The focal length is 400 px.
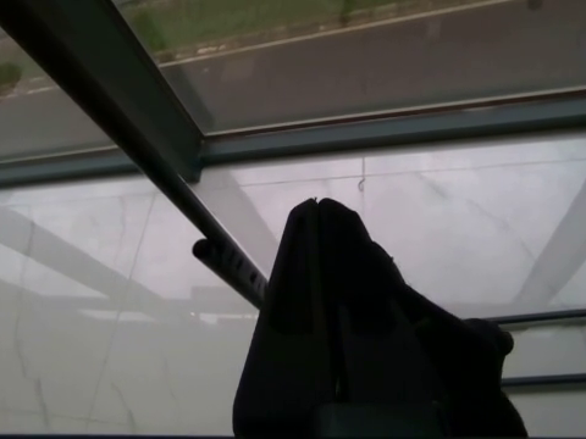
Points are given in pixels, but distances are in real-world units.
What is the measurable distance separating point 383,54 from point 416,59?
0.097m

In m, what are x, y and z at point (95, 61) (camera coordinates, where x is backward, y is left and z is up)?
(-1.010, 0.512, 0.410)

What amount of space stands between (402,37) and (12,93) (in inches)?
51.37

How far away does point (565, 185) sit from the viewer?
3.700 feet

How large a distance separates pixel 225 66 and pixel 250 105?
0.170m

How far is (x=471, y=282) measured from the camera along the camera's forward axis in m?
1.071

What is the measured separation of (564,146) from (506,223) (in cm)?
30.9

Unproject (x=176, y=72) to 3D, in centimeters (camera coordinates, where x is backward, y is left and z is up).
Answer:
(-124.8, 37.2, 46.6)

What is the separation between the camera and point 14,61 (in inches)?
48.10

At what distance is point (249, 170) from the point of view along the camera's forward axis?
1440 millimetres

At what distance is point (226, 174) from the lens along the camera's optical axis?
145.5 centimetres

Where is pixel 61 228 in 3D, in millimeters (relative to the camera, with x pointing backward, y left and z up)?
(-1549, 924, -37)

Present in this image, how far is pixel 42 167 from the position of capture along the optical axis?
1.664 metres

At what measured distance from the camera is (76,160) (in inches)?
63.83

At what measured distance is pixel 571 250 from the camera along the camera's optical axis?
1.047 meters

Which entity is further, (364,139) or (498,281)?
(364,139)

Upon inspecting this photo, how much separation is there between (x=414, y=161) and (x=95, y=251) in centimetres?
117.0

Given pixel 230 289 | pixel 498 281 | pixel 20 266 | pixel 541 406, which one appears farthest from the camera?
pixel 20 266

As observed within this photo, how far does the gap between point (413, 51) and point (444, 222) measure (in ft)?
1.617

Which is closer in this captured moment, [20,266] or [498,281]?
[498,281]

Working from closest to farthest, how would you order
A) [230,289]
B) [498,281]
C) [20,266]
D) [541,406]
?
[541,406] → [498,281] → [230,289] → [20,266]

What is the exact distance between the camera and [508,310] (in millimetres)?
1018

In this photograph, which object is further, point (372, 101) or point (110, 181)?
point (110, 181)
